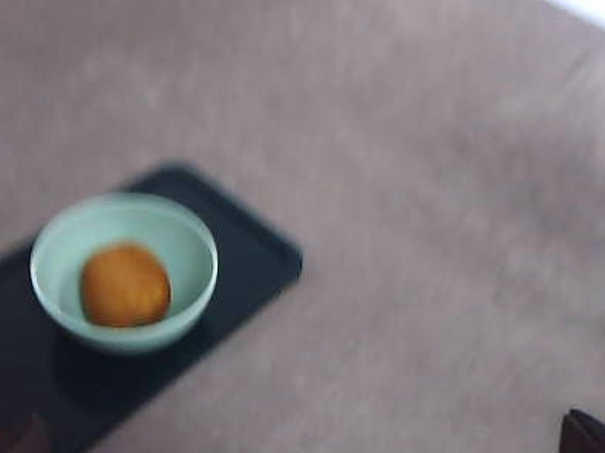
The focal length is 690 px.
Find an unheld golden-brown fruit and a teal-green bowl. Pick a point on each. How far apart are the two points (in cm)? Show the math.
Unheld golden-brown fruit: pixel (123, 280), depth ≈ 46.7 cm
Teal-green bowl: pixel (150, 221), depth ≈ 51.7 cm
Offset in the image plane ≈ 4.4 cm
Depth offset = 51.7 - 46.7 = 5.0 cm
Straight-line distance = sqrt(offset in the image plane^2 + depth offset^2) = sqrt(4.4^2 + 5.0^2) = 6.7 cm
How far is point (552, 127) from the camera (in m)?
0.74
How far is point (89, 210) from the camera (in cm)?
49.7
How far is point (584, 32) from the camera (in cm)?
88.0
